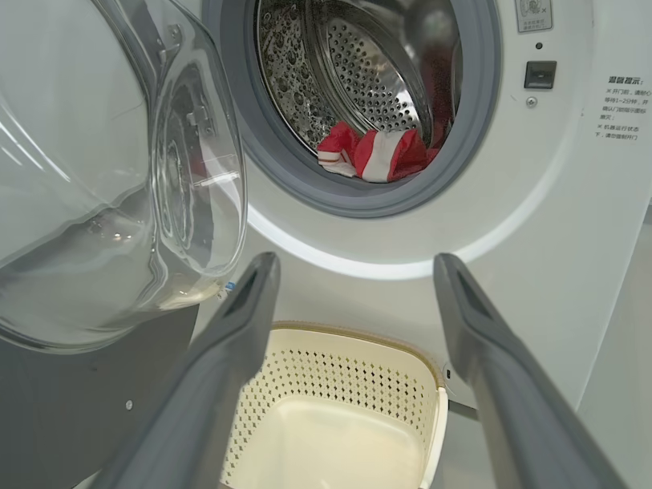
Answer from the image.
**Question:** Which is closest to the camera between the point at (1, 324) and the drum located at (380, 62)?
**Answer:** The point at (1, 324) is in front.

**Question:** Report the depth value at the point at (524, 331). Measure in meters.
**Answer:** Its depth is about 0.412 m.

**Question:** between the point at (317, 482) and the point at (542, 190) which is further from camera
**Answer:** The point at (317, 482), I'd say.

**Question:** Which of the point at (415, 385) and the point at (118, 358) is the camera farther from?
**Answer:** The point at (415, 385) is farther.

**Question:** Distance of the point at (309, 240) from camera < 0.3 m?
**Answer:** Nope

**Question:** So how far is the drum located at (380, 62) from the point at (415, 385)? Measure in meters.
**Answer:** Roughly 0.546 m in a straight line.

**Question:** Measure the straight-line distance from the point at (524, 331) to the point at (309, 240). Measure in meters.
**Answer:** It comes to 0.273 m.

